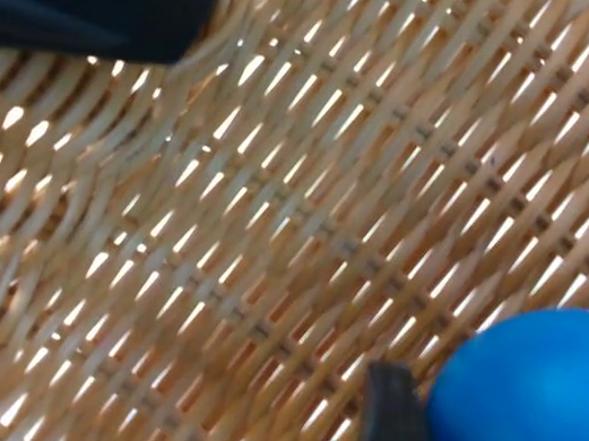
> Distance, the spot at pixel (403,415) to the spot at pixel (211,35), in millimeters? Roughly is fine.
85 millimeters
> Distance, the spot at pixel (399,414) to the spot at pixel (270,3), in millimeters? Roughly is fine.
86 millimeters
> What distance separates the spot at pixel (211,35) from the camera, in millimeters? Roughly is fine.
141 millimeters
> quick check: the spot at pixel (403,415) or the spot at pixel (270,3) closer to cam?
The spot at pixel (403,415)
